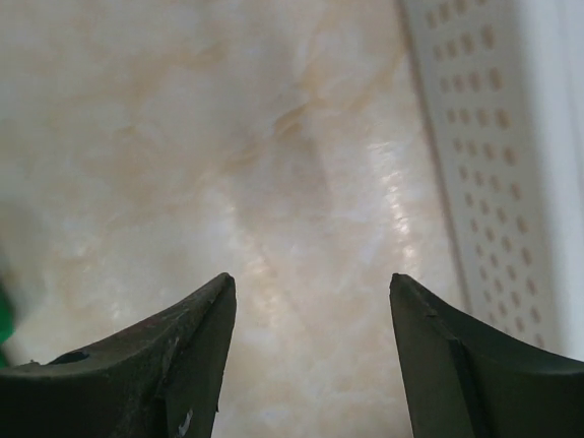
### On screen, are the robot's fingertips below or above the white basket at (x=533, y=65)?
In the frame, the robot's fingertips are below the white basket at (x=533, y=65).

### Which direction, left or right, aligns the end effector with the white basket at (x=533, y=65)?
Measured against the claw, the white basket lies right.

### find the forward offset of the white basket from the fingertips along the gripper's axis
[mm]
Along the gripper's pointing direction, the white basket lies ahead of the fingertips by 113 millimetres.

